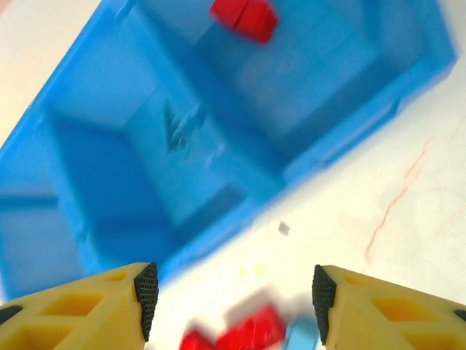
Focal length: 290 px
Depth-wise, along the approach, the red lego at (263, 329) lies in front of the fingers by 9.9 centimeters.
Before approaching the red lego at (263, 329), the arm must first move 2.6 centimeters to the right and 16.9 centimeters down.
The Euclidean distance from the gripper fingertips to the light blue lego at (303, 331) is 17.8 centimeters.
